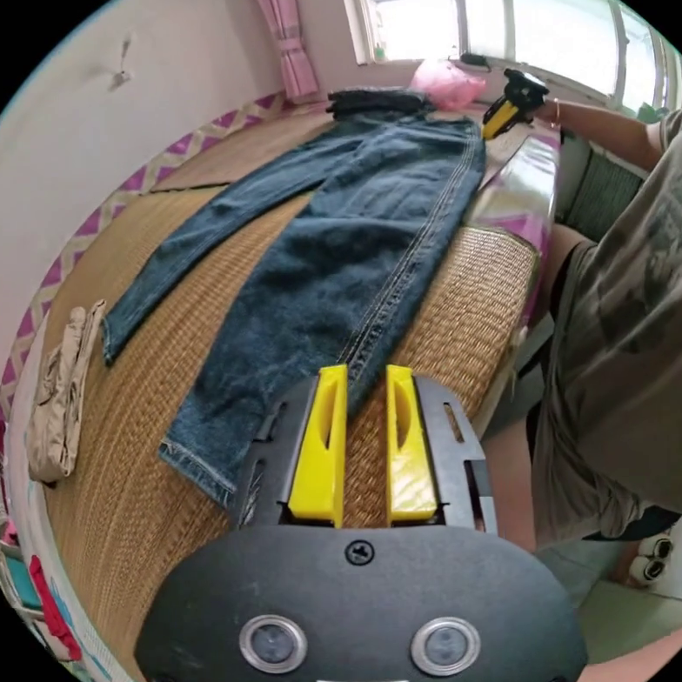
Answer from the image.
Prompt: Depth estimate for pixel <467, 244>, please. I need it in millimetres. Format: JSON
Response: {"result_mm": 250}

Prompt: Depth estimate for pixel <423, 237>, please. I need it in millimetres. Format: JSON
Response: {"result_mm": 256}

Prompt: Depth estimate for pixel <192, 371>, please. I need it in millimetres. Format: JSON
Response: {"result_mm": 252}

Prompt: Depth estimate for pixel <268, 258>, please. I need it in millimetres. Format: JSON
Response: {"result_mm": 285}

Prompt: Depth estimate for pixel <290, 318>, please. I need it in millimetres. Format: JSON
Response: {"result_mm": 238}

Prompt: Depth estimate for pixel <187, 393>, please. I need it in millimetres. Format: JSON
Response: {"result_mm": 237}

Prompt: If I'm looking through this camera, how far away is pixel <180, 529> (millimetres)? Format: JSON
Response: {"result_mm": 166}

